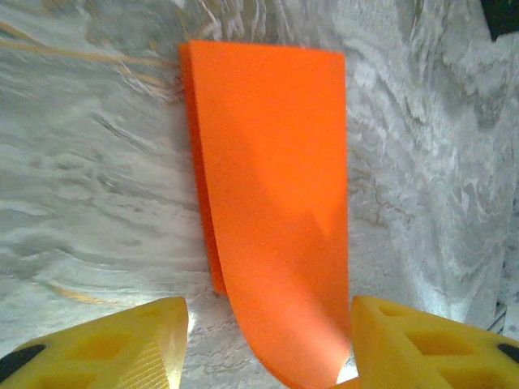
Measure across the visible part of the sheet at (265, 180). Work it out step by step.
Real size: about 15.8 cm
Edge pixels: (262, 45), (270, 372)
Size in the image = sqrt((270 - 262)^2 + (372 - 45)^2) = 327 px
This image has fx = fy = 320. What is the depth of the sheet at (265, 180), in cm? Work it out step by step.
Depth = focal length * real size / size in the image = 320 * 15.8 / 327 = 15.5 cm
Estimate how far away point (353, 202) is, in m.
0.206
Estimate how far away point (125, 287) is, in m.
0.116
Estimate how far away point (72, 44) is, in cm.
9.6
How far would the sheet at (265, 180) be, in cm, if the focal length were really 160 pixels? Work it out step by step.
Depth = focal length * real size / size in the image = 160 * 15.8 / 327 = 7.7 cm
